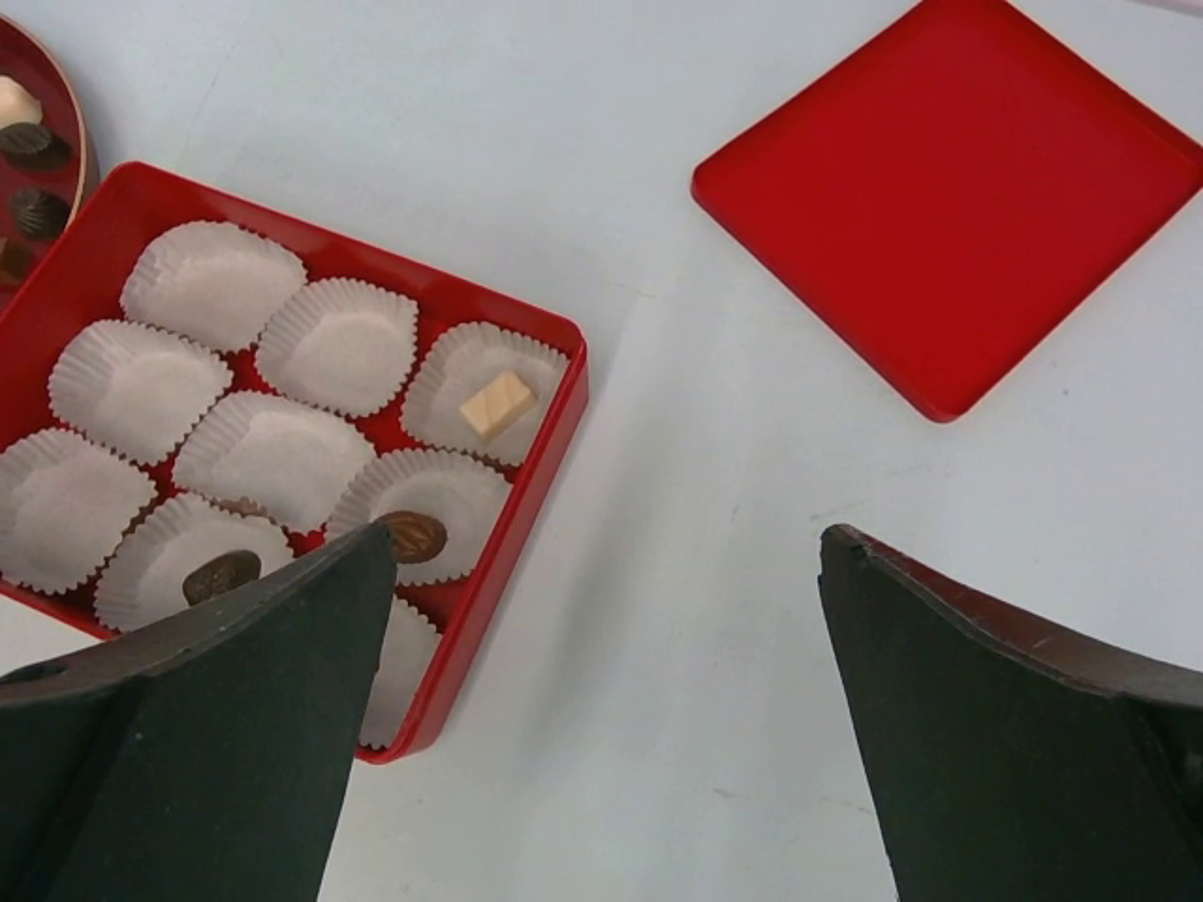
Edge to edge, how wide is the tan cube? A rough figure will do.
Answer:
Roughly 1 in.
Using depth, how far is the tan cube at (x=499, y=403) from the box at (x=547, y=453)? A rough figure will do.
Answer:
About 2 in.
What's the depth of the box in this frame? A rough figure will do.
Answer:
The camera is 13 in from the box.
